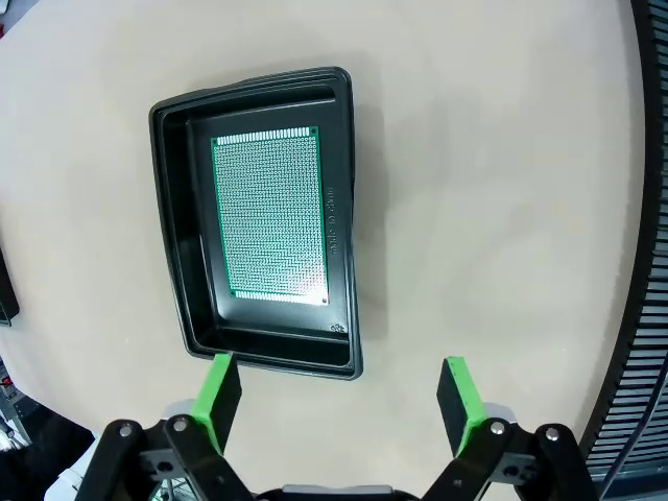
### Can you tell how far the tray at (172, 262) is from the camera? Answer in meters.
It's 0.249 m away.

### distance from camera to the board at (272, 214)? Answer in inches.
Around 9.8 in.

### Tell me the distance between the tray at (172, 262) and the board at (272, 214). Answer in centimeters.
That's roughly 8.0 cm.

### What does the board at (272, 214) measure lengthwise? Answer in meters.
Around 0.119 m long.

